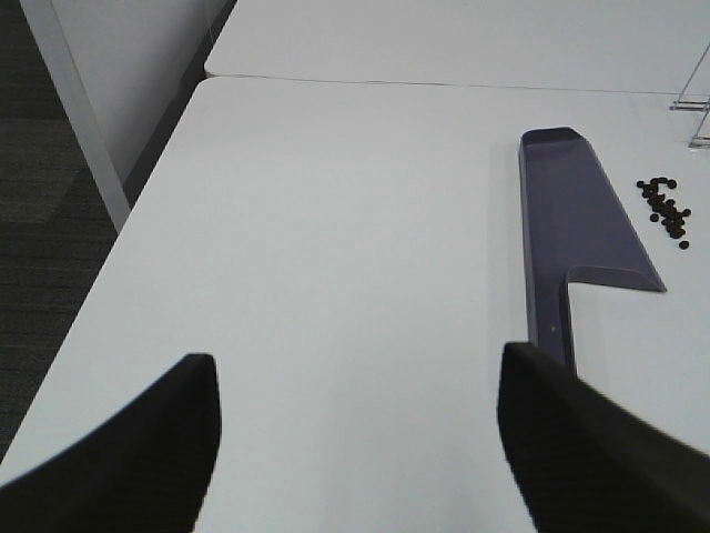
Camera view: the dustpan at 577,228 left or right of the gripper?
Right.
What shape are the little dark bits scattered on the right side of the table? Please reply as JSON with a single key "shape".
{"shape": "round"}
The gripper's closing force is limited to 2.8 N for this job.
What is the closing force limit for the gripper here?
2.8 N
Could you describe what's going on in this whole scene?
A white tabletop fills most of the view, with a dark purplish-grey scoop-like object lying on the right and a scattering of small dark round bits beside it. Two black gripper fingers reach in from the bottom, and a dark floor shows on the left. Some thin metal bars are partly visible at the upper right.
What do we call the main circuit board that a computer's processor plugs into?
The motherboard
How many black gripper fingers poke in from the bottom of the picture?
Two
